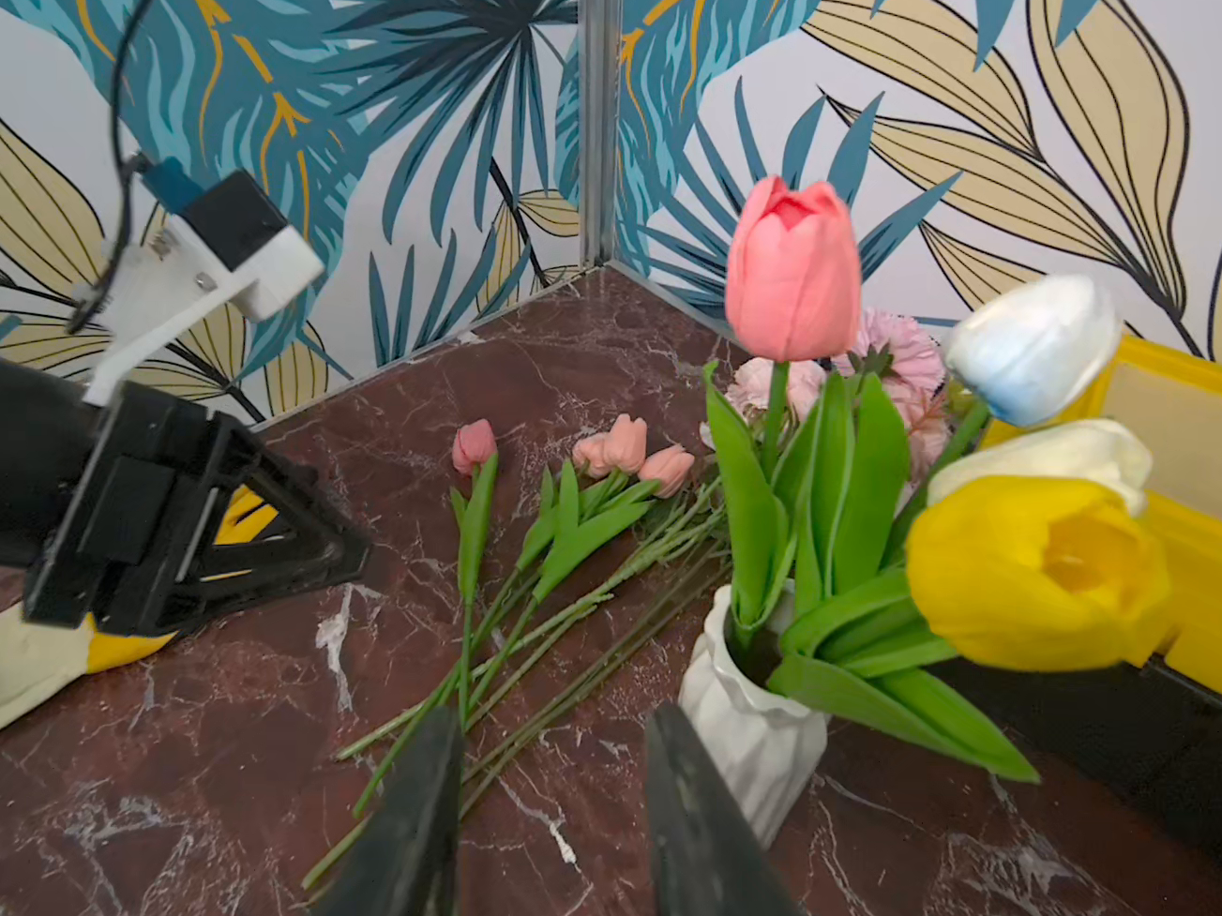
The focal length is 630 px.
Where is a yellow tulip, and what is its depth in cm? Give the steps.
Pixel: (1031, 570)
Opposite edges: (1040, 478), (1040, 671)
Size in the image = 671 - 478 = 193 px
Actual size: about 3.4 cm
Depth = focal length * actual size / size in the image = 630 * 3.4 / 193 = 11.1 cm
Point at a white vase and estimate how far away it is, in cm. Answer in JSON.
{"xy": [748, 725], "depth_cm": 23.9}
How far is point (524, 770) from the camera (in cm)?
37.7
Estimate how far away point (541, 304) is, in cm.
73.1
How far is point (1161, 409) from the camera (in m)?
0.328
